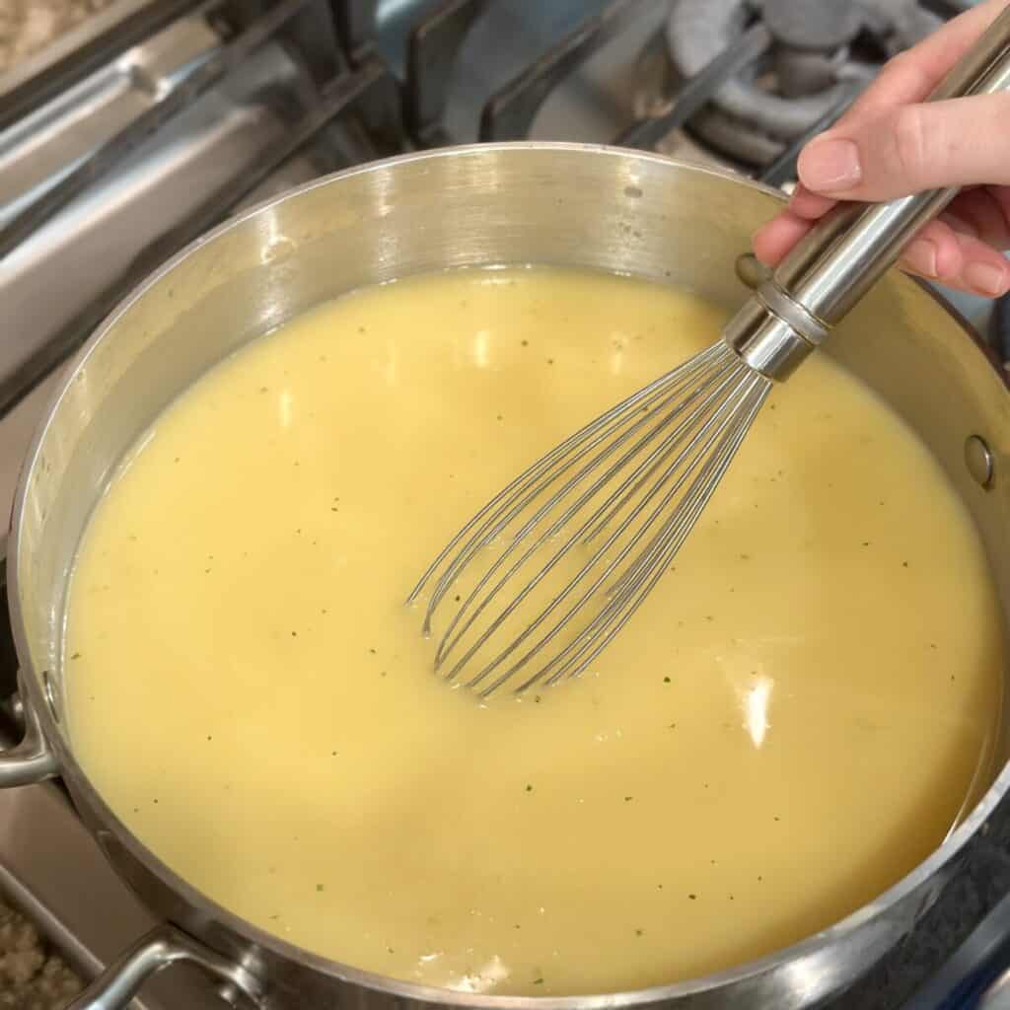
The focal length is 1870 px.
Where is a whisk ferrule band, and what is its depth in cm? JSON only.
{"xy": [772, 332], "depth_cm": 48.3}
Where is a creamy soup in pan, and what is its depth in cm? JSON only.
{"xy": [574, 776], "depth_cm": 50.9}
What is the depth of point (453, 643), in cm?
52.5
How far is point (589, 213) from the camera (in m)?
0.59
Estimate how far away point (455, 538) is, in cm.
54.3
